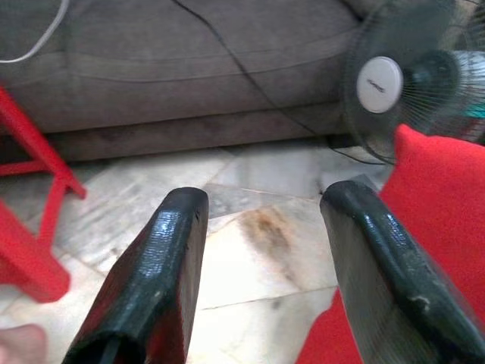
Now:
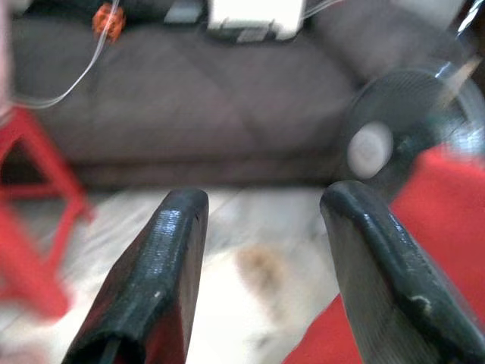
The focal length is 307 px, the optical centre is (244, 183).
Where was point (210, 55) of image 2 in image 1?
out of view
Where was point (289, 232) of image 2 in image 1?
[295, 191]
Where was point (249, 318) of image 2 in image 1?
[260, 280]
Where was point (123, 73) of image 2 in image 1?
[98, 25]
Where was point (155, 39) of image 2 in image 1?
out of view
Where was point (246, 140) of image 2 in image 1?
[241, 92]
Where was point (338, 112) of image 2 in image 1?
[339, 52]
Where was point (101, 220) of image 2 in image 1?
[94, 194]
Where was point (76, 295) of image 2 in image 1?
[74, 272]
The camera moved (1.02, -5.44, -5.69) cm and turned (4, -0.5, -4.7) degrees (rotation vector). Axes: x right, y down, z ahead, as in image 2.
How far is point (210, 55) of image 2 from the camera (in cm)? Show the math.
Same point in image 1: out of view, so can't triangulate
Depth by eye ≈ 77.7 cm
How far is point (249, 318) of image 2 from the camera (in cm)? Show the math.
Same point in image 1: (260, 280)
Lens distortion: small
With the camera's turn undone = (260, 280) rotated by (-4, 0.5, 4.7) degrees = (254, 305)
Shift in y = 305 - 318 = -13 px
Pixels from centre = 305 - 183 = 122 px
Depth = (focal length · move down - pixels from centre · move ahead) / shift = (307 · (-5.44) - 122 · (-5.69)) / (-13) = (-1670.08 - (-694.18)) / (-13) = -975.9 / (-13) = 75.1 cm
